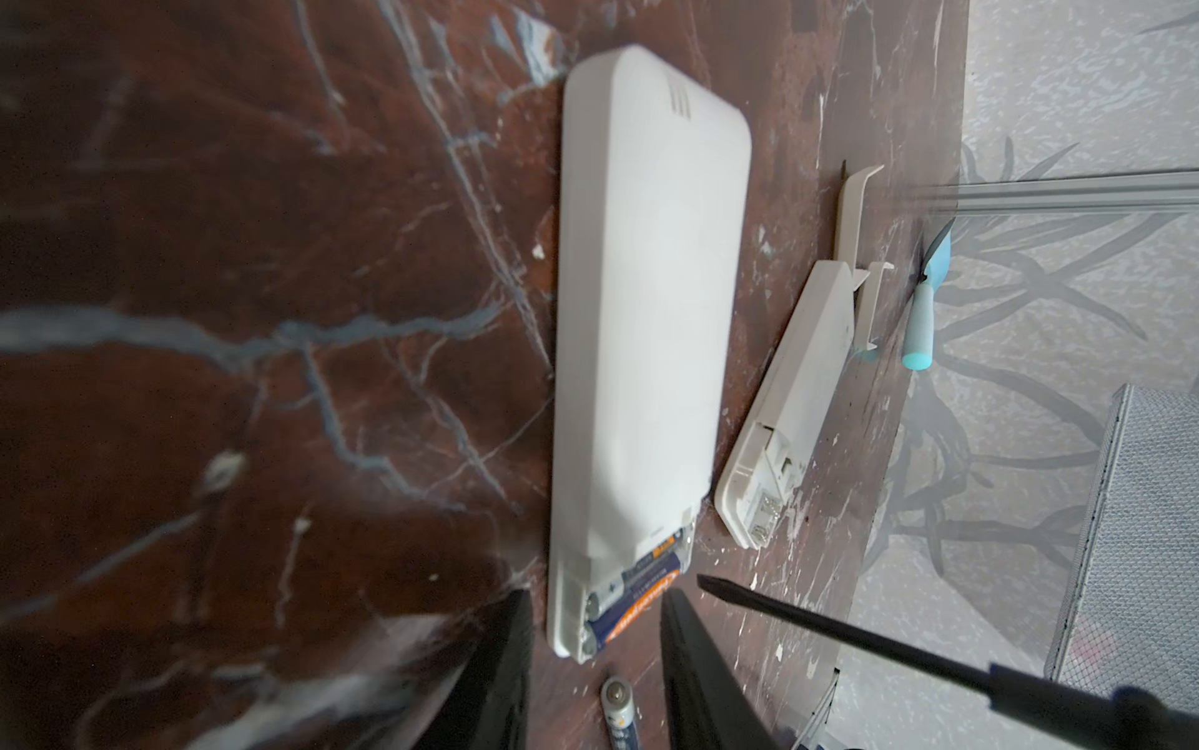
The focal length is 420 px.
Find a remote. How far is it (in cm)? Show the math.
Location: (648, 325)
Opposite edges: (642, 611), (659, 58)
Apparent size = √((659 − 642)² + (611 − 58)²) = 553 px
Actual size ≈ 11.8 cm
Depth = focal length × actual size ÷ apparent size = 420 × 11.8 ÷ 553 = 9.0 cm
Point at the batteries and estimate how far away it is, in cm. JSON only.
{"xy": [642, 585], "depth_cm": 11.0}
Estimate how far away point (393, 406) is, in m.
0.069
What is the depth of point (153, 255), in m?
0.046
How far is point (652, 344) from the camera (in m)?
0.091
